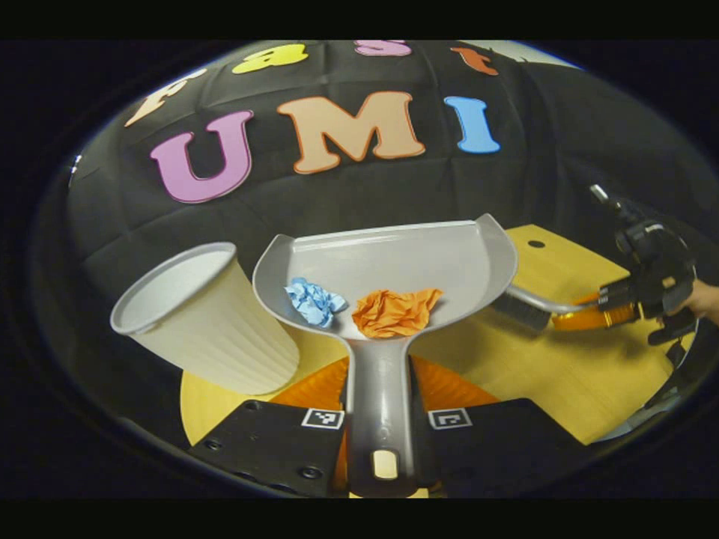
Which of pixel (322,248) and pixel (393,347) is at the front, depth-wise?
pixel (393,347)
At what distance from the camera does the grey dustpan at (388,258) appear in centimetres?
roughly 20.2 cm
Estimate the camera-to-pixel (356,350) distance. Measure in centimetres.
roughly 12.5 cm
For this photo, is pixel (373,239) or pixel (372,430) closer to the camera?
pixel (372,430)
